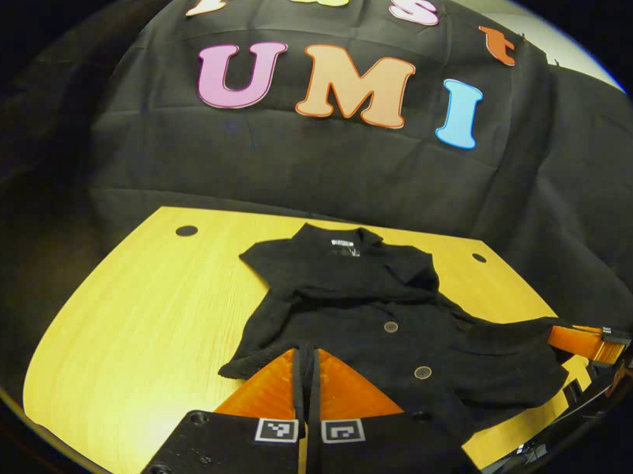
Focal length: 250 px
Input: Along the viewing direction, how far away is the point at (458,171), in centimetres? Roughly is fine.
Output: 67
Input: Report the point-to-point distance between the point at (454,283) and the yellow wooden table at (140,314). Report lengths in centimetres. Roughly is fine.
Output: 57
Input: The black buttoned garment at (358,307) is how far from the camera, in centimetres? Roughly is fine.
Output: 34
Input: Depth check: is the point at (454,283) in front of the yellow wooden table at (140,314) from the camera's point of view? Reply YES or NO.
Output: NO
Input: So how far away from us is the point at (349,330) in this picture, in centimetres? Roughly is fine.
Output: 30
Input: Find the distance between the point at (314,340) and the camera. Report lengths in centimetres. Roughly is fine.
Output: 28
Input: For this image, determine the depth of the point at (248,338). Report lengths in centimetres. Roughly is fine.
Output: 26
